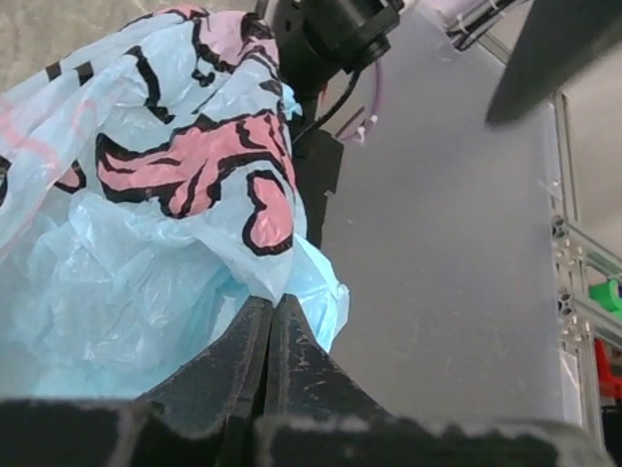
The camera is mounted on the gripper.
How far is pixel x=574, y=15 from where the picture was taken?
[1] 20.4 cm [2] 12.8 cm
[1]
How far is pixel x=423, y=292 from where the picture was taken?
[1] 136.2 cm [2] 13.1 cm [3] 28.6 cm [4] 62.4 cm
[4]
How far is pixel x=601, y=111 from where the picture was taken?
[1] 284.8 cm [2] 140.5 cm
[2]
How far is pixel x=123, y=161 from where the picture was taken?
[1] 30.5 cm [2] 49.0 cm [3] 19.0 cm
[3]
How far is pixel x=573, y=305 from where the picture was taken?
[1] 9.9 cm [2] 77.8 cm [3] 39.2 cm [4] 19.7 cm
[2]
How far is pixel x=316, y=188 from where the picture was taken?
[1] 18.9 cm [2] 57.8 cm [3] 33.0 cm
[2]
